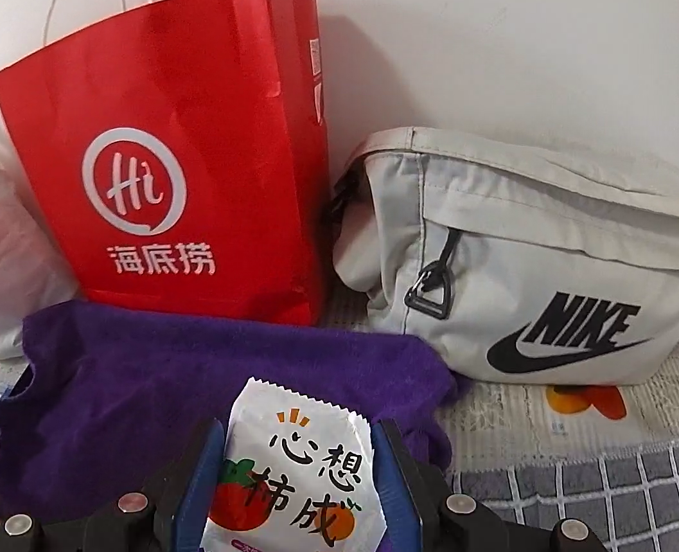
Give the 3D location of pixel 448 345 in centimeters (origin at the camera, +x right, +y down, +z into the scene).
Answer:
(7.8, 4.8, 27.4)

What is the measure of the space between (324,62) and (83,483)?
14.88 inches

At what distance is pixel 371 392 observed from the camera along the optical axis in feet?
0.885

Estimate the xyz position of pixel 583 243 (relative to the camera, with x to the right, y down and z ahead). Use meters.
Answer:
(0.162, -0.026, 0.227)

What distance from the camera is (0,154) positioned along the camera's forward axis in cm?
31.6

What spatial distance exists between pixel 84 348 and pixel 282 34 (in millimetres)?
307

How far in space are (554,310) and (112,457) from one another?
330 mm

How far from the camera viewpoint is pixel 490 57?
28.0cm

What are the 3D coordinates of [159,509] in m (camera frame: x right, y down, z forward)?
(-0.036, 0.046, 0.063)

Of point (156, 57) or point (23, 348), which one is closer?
point (156, 57)

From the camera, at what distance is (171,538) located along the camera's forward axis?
0.058 m

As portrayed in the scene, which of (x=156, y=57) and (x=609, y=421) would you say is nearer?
(x=156, y=57)

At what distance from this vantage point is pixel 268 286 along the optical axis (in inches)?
11.25

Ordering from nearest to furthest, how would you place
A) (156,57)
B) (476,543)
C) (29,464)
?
(476,543), (156,57), (29,464)

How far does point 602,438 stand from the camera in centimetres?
24.2

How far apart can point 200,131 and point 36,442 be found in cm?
27.6

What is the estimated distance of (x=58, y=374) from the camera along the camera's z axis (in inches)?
10.74

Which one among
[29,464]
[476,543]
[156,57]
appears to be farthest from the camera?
[29,464]

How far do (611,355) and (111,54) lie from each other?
0.400 meters

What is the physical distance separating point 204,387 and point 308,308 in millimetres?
102

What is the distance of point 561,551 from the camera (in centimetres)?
5.4

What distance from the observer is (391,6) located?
0.263m

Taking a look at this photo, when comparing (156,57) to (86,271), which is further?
(86,271)
